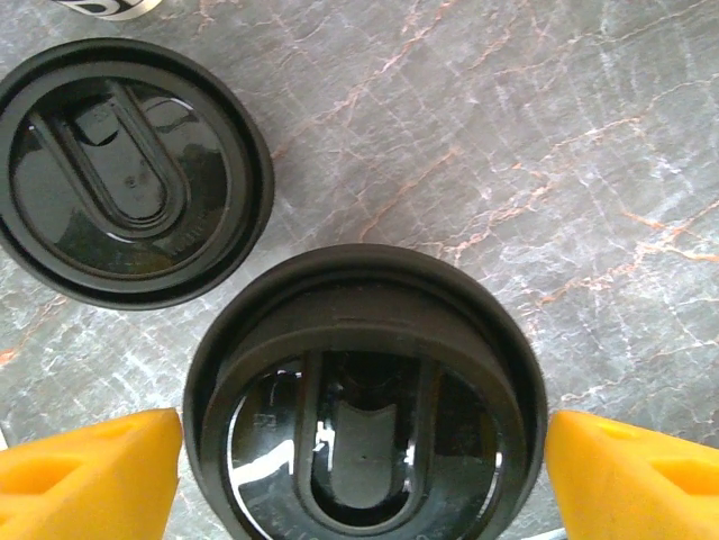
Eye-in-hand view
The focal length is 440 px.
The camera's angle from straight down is 11 degrees.
